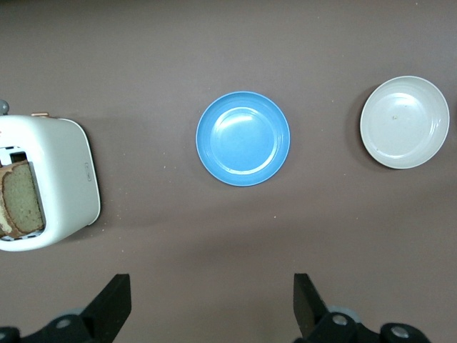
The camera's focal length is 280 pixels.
Prompt: To move the white toaster farther from the middle of the picture, which way would it have to go, left or right? Return JSON.
Response: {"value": "left"}

Prompt: Relative to the white toaster, is steering to the left a move away from or toward it? Return JSON.
Response: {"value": "toward"}

